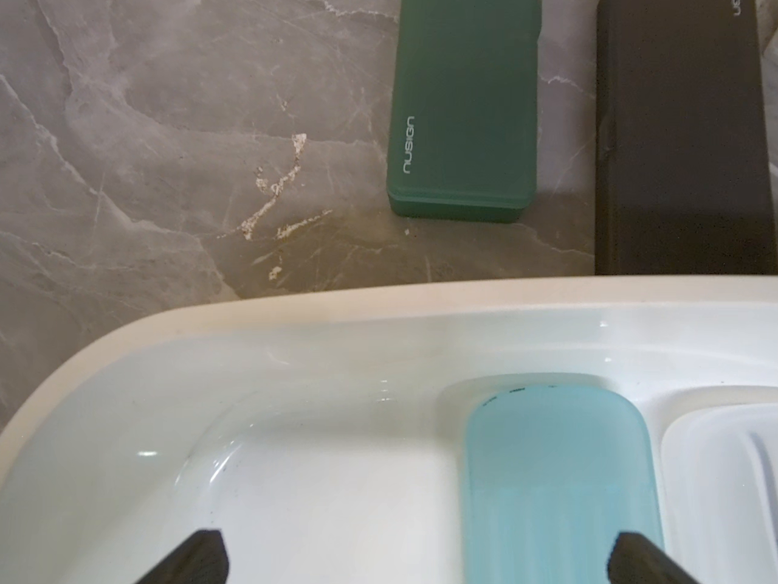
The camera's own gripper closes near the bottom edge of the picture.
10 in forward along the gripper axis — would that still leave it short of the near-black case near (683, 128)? No
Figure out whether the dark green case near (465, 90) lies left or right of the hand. right
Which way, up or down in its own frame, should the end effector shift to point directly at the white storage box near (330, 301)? up
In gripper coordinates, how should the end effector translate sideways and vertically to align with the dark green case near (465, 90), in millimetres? right 26, up 93
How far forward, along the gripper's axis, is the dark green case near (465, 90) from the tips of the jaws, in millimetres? 157
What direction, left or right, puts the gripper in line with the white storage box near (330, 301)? left
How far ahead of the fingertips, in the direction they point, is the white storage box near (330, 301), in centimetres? 4.3
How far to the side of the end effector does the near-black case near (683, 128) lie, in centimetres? right 12.5
